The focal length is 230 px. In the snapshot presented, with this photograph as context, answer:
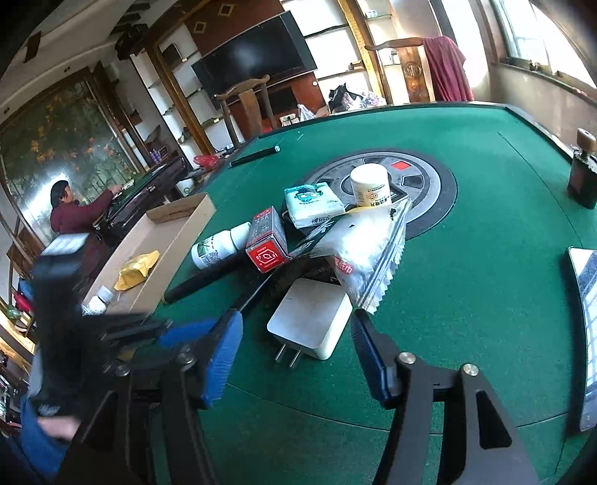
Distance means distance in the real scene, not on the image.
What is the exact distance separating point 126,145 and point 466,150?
12.095 ft

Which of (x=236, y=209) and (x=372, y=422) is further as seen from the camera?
(x=236, y=209)

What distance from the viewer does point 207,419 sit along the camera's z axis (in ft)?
0.446

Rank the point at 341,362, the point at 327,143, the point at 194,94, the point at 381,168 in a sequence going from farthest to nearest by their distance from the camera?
the point at 194,94 → the point at 327,143 → the point at 381,168 → the point at 341,362

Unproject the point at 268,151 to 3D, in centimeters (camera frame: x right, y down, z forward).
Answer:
(-6.5, -24.2, 51.0)

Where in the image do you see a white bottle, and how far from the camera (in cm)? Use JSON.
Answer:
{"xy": [218, 247], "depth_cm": 24.9}

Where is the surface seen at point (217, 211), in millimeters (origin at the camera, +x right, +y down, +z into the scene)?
(-139, -73, 388)

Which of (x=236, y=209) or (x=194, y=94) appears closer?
(x=236, y=209)

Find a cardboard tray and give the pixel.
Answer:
[174,231]

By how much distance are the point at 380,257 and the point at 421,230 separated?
0.093 m

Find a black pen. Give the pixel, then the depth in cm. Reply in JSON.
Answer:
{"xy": [253, 156], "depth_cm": 53.2}

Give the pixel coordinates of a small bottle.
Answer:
(98, 302)

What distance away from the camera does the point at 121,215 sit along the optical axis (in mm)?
1270

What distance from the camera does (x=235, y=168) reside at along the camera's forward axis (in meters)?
0.543

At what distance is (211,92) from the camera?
6.433 ft

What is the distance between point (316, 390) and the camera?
0.132 meters

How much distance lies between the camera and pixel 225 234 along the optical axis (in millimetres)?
254

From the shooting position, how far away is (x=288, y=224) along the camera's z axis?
0.274 metres

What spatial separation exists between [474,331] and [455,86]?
120.3 cm

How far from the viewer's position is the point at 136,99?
2.215 m

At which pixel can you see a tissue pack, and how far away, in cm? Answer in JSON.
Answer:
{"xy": [311, 201], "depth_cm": 23.7}

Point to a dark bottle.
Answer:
(583, 178)

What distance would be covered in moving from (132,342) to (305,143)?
1.621 feet
